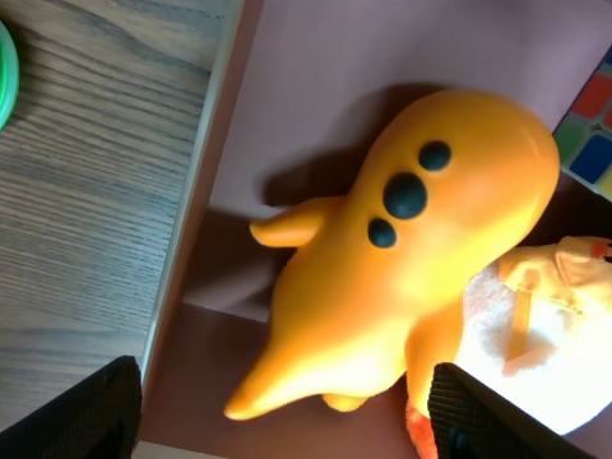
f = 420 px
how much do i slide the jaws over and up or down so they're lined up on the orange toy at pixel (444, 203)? Right 48 millimeters, up 25 millimeters.
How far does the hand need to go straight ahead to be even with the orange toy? Around 45 millimeters.
